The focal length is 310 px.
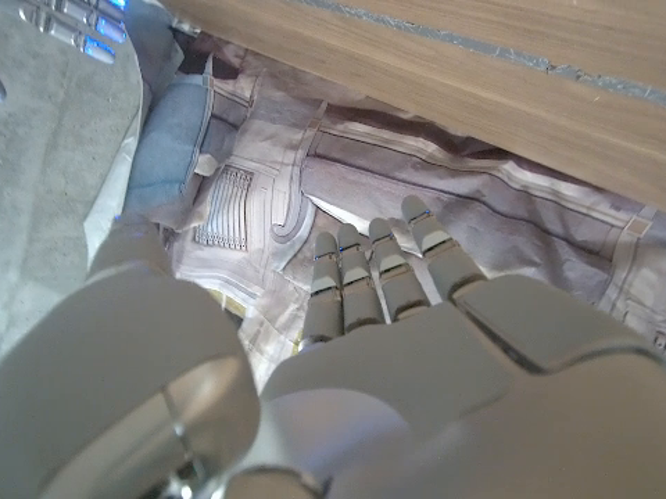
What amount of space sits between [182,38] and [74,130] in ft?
1.138

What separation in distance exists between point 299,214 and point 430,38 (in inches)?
15.96

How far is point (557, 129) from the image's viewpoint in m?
0.369

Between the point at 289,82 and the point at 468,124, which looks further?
the point at 289,82

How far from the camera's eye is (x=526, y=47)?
0.267 m

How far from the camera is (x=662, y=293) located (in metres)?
0.447

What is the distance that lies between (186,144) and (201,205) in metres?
0.187

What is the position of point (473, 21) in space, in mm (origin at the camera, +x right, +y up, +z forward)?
(123, 182, 271)

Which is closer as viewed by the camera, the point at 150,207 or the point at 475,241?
the point at 475,241

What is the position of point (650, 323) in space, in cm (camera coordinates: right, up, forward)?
(47.3, -10.2, 44.8)

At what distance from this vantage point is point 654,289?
450 millimetres

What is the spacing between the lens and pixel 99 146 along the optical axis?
2.605 feet

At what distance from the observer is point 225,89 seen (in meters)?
0.768

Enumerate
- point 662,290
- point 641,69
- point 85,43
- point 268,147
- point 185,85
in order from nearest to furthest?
point 641,69 < point 85,43 < point 662,290 < point 268,147 < point 185,85

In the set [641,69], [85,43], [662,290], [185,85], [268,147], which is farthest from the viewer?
[185,85]

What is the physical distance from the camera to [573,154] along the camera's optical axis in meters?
0.406

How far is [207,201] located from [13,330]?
63.0 cm

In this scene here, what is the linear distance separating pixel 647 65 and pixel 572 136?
0.158m

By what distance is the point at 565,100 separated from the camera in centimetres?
30.9

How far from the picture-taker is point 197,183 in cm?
84.8

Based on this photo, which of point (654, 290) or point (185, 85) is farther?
point (185, 85)

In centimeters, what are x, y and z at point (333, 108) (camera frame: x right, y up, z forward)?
(0.3, 26.0, 63.3)

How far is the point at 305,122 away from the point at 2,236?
72.2cm
